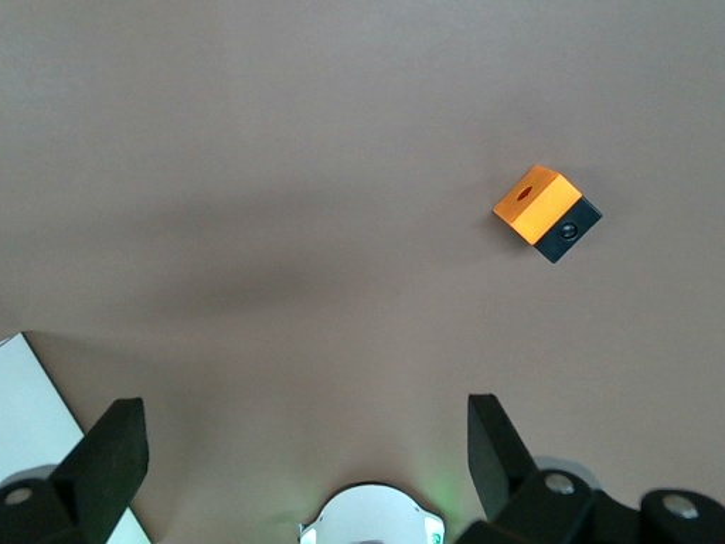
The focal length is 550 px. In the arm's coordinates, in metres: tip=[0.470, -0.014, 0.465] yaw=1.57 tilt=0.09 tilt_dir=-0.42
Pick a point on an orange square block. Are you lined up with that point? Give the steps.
Orange square block: at (544, 211)
Where the gripper would land: (344, 178)
Offset right in the image ≈ 0.203 m
Offset up in the image ≈ -0.024 m
Image right, in the arm's axes = (cos(yaw), sin(yaw)) = (cos(1.57), sin(1.57)) = (0.001, 1.000)
Image up, in the arm's axes = (-sin(yaw), cos(yaw)) = (-1.000, 0.001)
Move = offset right · image right + offset up · image up = 0.203 · (0.001, 1.000) + (-0.024) · (-1.000, 0.001) = (0.024, 0.203) m
Target = tip + move = (0.470, -0.014) + (0.024, 0.203) = (0.494, 0.189) m
Length of the move = √(0.024² + 0.203²) = 0.204 m
Lined up (within 0.02 m)? 0.204 ≥ 0.02, so no
